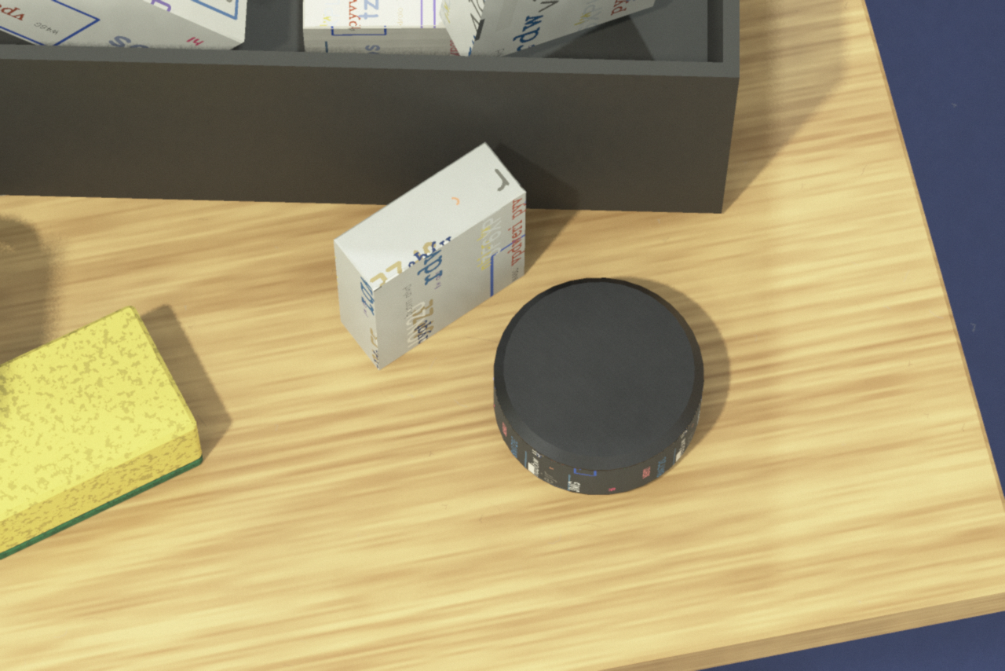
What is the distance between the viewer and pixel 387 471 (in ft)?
4.866

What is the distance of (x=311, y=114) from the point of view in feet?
4.781

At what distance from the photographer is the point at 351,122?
1463mm

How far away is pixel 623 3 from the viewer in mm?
1532

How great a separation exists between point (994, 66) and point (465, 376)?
0.973 m

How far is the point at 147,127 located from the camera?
1.472 meters

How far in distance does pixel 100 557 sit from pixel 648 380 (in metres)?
0.232

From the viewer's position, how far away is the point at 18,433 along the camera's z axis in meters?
1.446

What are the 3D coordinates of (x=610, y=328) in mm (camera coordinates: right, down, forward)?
(44, -3, 1471)

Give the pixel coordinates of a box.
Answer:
(431, 255)

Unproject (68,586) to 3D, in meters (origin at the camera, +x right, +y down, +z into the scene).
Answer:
(-0.174, 0.101, 1.462)

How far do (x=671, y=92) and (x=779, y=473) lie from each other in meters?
0.167

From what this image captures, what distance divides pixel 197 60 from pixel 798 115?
278mm

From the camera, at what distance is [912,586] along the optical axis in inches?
57.61

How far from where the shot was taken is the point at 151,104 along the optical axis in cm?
145.4
